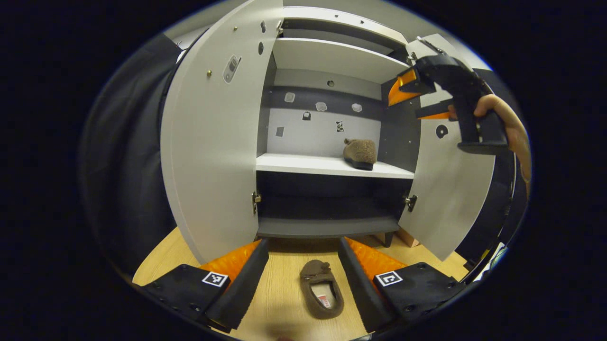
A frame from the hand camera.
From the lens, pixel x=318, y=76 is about 0.594 m away.
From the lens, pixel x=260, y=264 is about 0.113 m away.
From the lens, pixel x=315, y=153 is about 0.700 m away.
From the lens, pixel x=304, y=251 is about 0.487 m away.
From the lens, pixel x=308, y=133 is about 0.672 m away.
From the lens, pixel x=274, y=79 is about 0.579 m away.
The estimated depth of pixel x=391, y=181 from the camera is 0.567 m.
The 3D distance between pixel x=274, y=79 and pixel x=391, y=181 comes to 0.744 m.
